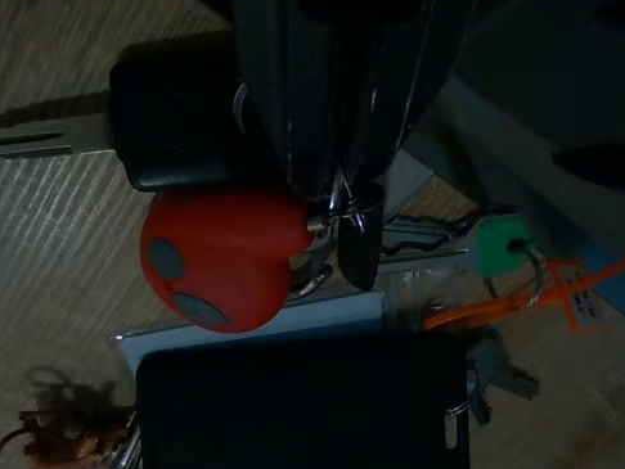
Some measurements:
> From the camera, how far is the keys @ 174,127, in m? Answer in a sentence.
The distance from the camera to the keys @ 174,127 is 0.13 metres.
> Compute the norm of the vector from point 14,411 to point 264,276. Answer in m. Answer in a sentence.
distance from point 14,411 to point 264,276 is roughly 0.13 metres
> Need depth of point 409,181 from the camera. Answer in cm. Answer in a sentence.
Along the camera's viewing axis, point 409,181 is 17 centimetres out.
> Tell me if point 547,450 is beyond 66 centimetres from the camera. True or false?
False.
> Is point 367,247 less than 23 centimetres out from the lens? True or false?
True.
